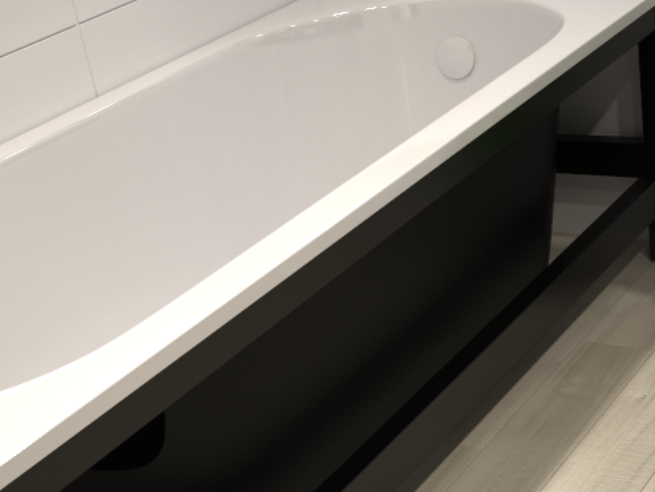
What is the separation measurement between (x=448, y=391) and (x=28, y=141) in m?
1.02

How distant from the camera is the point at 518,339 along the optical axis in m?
2.31

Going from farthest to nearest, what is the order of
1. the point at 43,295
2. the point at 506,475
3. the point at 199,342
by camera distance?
the point at 43,295 → the point at 506,475 → the point at 199,342

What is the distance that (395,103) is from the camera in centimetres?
308

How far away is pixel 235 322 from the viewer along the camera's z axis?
63.1 inches

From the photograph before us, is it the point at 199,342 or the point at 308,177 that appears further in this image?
the point at 308,177

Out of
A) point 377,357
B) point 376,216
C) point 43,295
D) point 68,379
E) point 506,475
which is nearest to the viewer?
point 68,379

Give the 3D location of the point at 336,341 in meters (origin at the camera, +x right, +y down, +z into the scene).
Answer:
(0.01, 0.16, 1.96)

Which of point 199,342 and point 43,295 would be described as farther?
point 43,295

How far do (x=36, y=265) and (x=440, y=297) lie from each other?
2.77ft

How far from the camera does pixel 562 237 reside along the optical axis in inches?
125

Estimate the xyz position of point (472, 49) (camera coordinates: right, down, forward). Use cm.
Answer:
(35, -47, 293)

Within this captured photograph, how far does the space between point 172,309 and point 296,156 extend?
155cm

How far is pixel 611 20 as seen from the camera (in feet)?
8.11

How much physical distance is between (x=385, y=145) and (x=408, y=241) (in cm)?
104

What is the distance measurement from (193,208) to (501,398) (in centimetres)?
85

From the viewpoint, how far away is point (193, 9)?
2.92 meters

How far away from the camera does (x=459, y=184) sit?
2218 millimetres

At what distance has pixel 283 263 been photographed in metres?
1.64

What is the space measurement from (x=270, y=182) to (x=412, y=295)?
37.3 inches

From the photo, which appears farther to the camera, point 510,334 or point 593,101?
point 593,101

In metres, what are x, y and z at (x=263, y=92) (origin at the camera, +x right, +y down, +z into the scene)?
(-0.16, -0.39, 2.99)

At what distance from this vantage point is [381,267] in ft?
6.70
